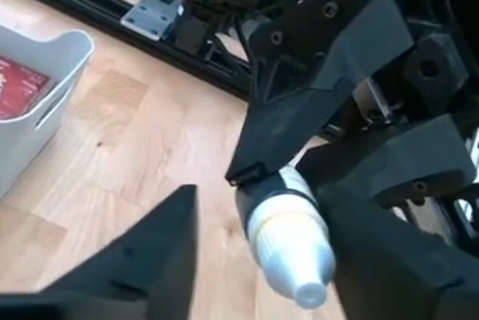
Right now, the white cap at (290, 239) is 1.0 inches from the gripper tips.
